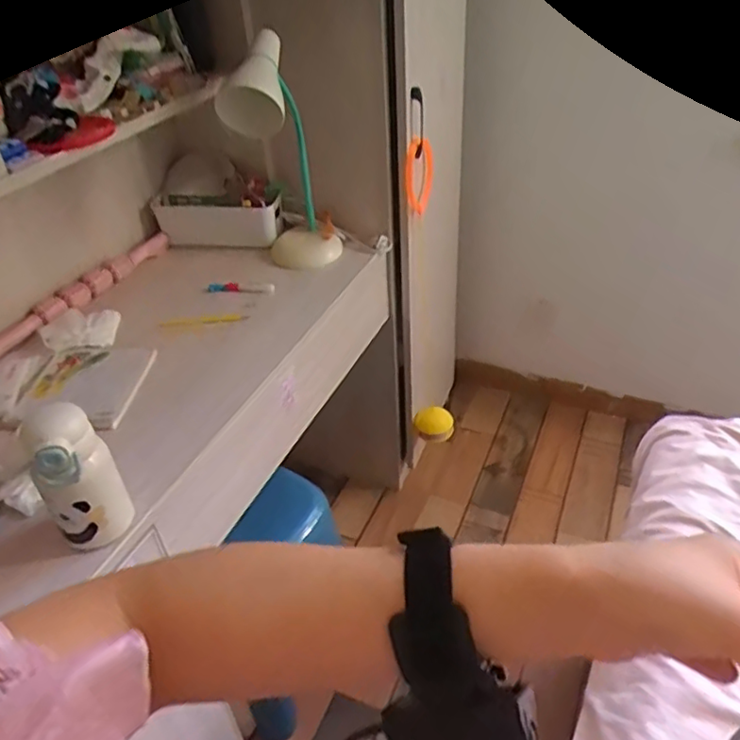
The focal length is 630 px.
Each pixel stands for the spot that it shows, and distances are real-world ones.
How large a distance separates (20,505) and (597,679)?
0.797 meters

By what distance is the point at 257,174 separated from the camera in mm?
1271

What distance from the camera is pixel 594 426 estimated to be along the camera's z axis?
1896 mm

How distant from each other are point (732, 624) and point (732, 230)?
2.349 metres

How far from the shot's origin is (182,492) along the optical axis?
838mm

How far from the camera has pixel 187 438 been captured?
0.926 metres

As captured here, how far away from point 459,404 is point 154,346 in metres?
1.133

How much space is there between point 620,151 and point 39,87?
5.756ft

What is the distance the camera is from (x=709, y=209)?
2.199 metres

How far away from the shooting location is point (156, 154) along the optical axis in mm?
1161

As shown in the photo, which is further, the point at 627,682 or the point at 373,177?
the point at 373,177

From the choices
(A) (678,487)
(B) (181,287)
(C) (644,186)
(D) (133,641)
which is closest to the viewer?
(D) (133,641)

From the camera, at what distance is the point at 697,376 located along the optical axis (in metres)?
2.471

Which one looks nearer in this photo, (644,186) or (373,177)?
(373,177)

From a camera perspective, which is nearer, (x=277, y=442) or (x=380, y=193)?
(x=277, y=442)

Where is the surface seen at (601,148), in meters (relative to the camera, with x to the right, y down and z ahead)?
(0.736, -0.703, 2.006)

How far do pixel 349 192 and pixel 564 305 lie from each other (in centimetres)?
122.3

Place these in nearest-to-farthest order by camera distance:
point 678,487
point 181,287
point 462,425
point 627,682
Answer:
point 627,682 < point 678,487 < point 181,287 < point 462,425

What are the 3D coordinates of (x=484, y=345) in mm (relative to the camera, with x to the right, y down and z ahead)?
(380, -80, 2093)

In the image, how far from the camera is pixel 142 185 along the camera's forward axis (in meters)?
1.168

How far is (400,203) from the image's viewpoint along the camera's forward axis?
1221 millimetres

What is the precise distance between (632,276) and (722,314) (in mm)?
395

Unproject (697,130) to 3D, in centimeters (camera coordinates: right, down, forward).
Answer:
(106.4, -77.6, 205.1)
